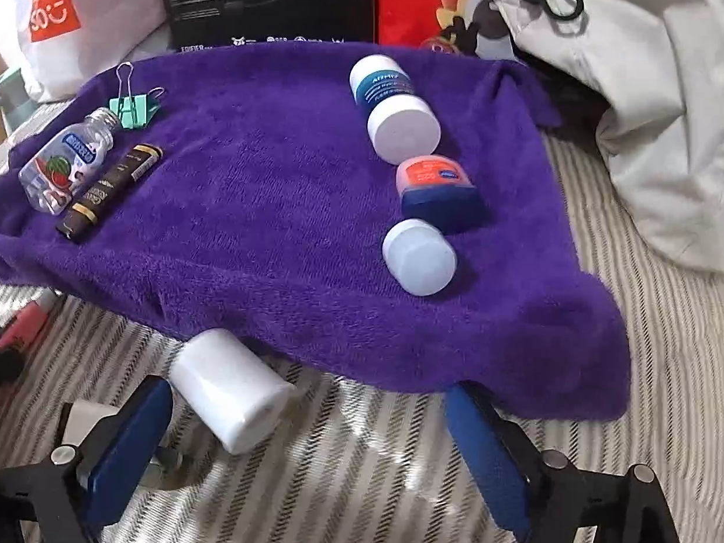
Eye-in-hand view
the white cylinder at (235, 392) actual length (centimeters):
4
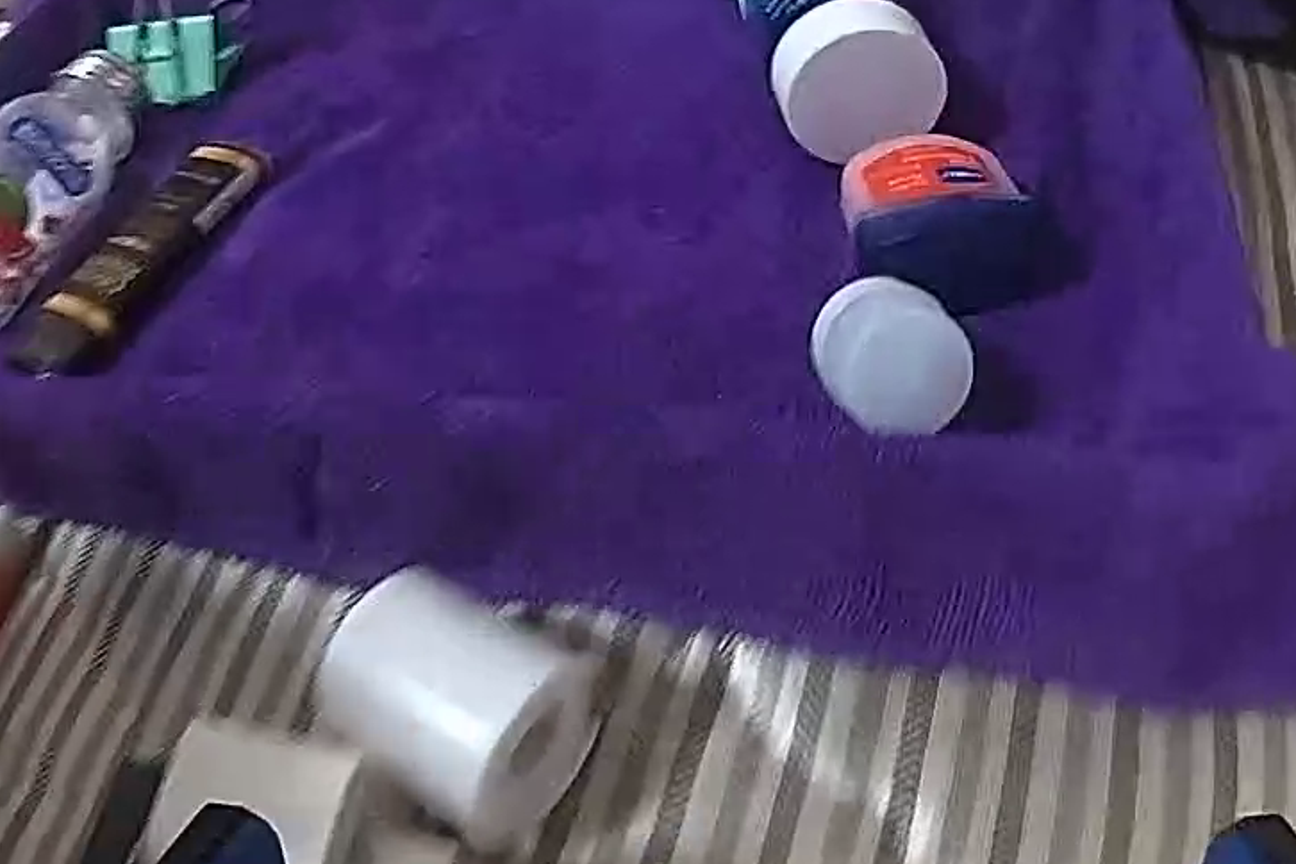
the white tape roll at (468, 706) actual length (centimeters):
4
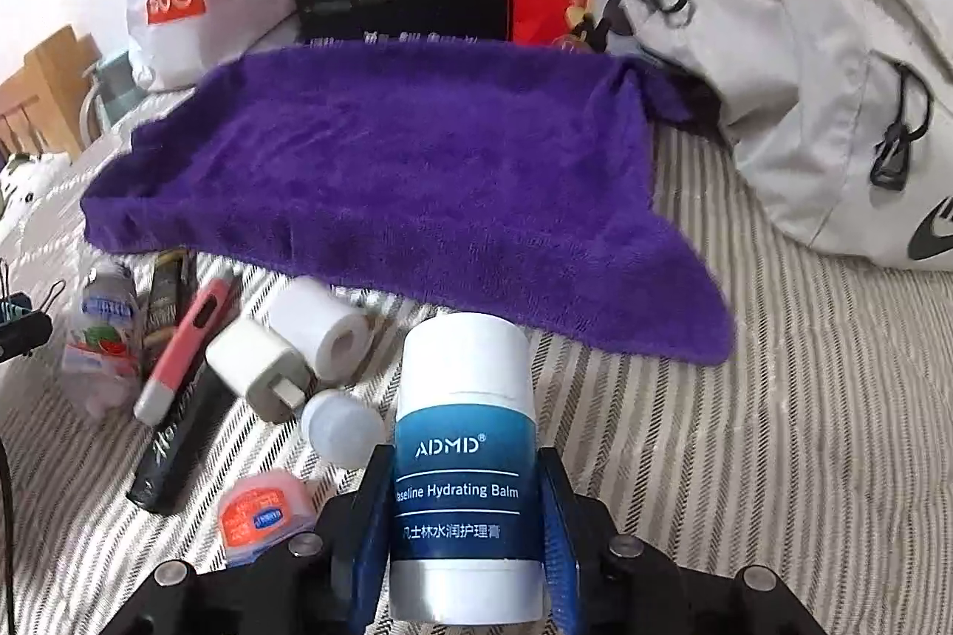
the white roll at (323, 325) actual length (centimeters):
4
